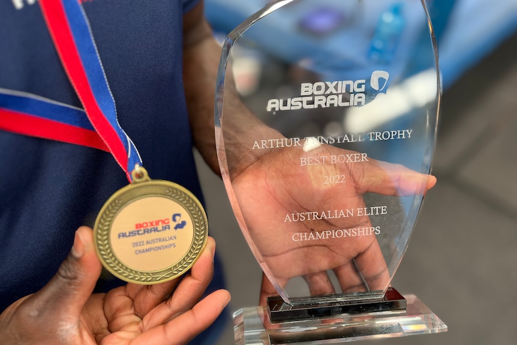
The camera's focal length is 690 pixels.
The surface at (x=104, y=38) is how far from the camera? Approx. 0.430 meters
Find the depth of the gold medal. Approx. 0.399 meters
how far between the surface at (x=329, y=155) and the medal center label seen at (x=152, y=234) Approx. 0.128 meters
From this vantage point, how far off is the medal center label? Approx. 0.400 meters
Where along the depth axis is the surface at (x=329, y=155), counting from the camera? Approx. 0.449 meters
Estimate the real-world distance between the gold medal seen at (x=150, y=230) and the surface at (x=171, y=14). Approx. 0.154 meters
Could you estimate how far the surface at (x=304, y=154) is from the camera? Approx. 0.446 meters
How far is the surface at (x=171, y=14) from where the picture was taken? Approx. 0.461 meters
